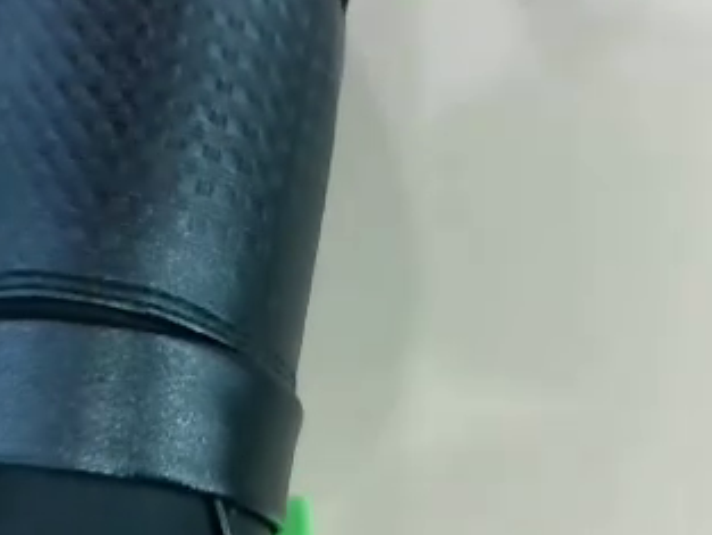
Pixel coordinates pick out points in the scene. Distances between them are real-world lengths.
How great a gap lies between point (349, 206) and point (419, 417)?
0.284 ft

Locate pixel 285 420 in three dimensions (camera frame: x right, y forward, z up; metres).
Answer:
(-0.010, 0.120, -0.022)

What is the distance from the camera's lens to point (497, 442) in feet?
1.03

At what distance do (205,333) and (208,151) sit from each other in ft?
0.09

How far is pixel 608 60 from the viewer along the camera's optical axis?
10.52 inches

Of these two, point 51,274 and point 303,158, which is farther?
point 303,158

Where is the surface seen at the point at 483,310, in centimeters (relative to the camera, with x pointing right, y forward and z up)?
(4.6, 29.7, -1.5)

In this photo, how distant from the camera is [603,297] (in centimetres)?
29.4

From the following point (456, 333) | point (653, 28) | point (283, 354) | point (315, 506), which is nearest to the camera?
point (283, 354)

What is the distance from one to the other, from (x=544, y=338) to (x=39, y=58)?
227 mm

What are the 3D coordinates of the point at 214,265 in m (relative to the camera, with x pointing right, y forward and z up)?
(-0.019, 0.112, 0.000)

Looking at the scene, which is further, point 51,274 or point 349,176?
point 349,176

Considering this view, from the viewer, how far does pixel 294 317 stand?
126 mm

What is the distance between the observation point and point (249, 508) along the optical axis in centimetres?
10.7

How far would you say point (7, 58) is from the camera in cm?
11.4

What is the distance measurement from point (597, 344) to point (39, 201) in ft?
0.78

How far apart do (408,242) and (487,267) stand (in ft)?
0.10

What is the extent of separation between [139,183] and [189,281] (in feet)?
0.05

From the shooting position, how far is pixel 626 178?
0.28 meters

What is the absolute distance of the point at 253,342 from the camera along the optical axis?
4.53 inches

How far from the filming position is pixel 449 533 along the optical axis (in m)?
0.33

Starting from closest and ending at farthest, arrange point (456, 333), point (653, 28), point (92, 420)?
point (92, 420), point (653, 28), point (456, 333)

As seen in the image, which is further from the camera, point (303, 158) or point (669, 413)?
point (669, 413)
